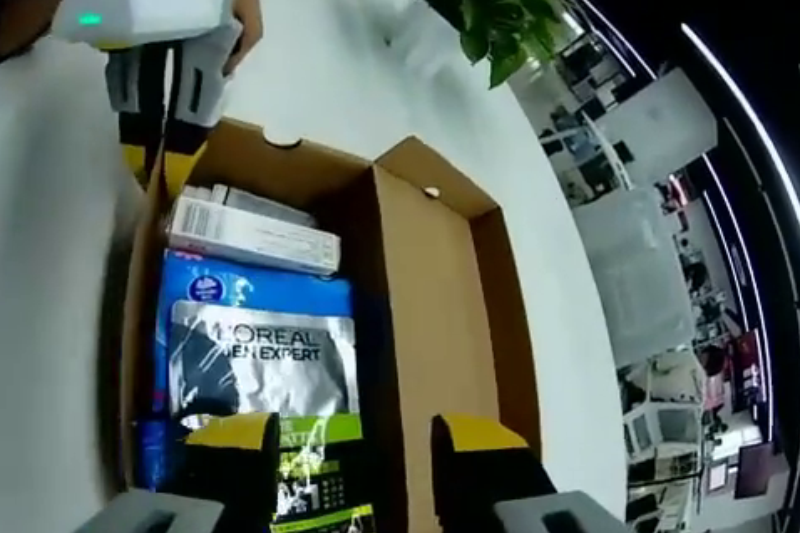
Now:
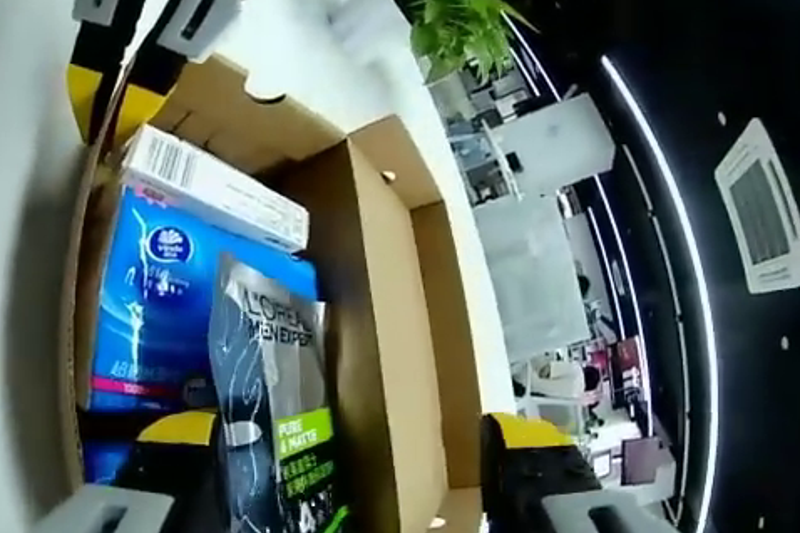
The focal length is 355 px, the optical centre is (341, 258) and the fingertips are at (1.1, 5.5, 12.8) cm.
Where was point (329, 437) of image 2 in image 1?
[353, 439]
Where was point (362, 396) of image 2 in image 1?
[386, 400]
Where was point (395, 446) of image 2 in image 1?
[407, 448]
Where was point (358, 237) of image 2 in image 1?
[382, 256]
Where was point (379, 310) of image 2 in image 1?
[402, 321]
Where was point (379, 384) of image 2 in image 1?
[396, 389]
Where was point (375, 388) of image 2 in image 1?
[395, 392]
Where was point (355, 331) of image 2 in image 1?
[387, 340]
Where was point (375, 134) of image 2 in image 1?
[400, 157]
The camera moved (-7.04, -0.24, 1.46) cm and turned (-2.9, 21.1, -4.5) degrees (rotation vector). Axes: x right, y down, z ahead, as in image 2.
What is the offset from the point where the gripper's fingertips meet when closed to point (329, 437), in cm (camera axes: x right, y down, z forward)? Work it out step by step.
Same point in image 1: (353, 439)
Lens distortion: significant, but it mostly cancels in the depth
Without the rotation = (353, 439) rotated by (2.9, -21.1, 4.5) degrees = (204, 423)
Parallax in x = 204 - 329 = -125 px
Pixels from centre = 204 - 341 = -137 px
Depth = (focal length * move right - pixels from centre * move ahead) / parallax = (355 * (-7.04) - (-137) * 1.46) / (-125) = (-2499.2 - (-200.02)) / (-125) = -2299.18 / (-125) = 18.4 cm
Right of the camera: about -0.6 cm
Down from the camera: about 10.2 cm
Offset = (right, down, depth) - fingertips = (-0.6, 10.2, 18.4) - (1.1, 5.5, 12.8) = (-1.7, 4.7, 5.6) cm
If I closed now, would that point be between the fingertips? no
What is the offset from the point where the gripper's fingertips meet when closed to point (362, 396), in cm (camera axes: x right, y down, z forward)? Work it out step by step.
Same point in image 1: (386, 400)
Lens distortion: small
Without the rotation = (386, 400) rotated by (2.9, -21.1, 4.5) degrees = (243, 381)
Parallax in x = 243 - 362 = -119 px
Pixels from centre = 243 - 341 = -98 px
Depth = (focal length * move right - pixels from centre * move ahead) / parallax = (355 * (-7.04) - (-98) * 1.46) / (-119) = (-2499.2 - (-143.08)) / (-119) = -2356.12 / (-119) = 19.8 cm
Right of the camera: about 1.2 cm
Down from the camera: about 8.1 cm
Offset = (right, down, depth) - fingertips = (1.2, 8.1, 19.8) - (1.1, 5.5, 12.8) = (0.1, 2.6, 7.0) cm
If I closed now, would that point be between the fingertips? no
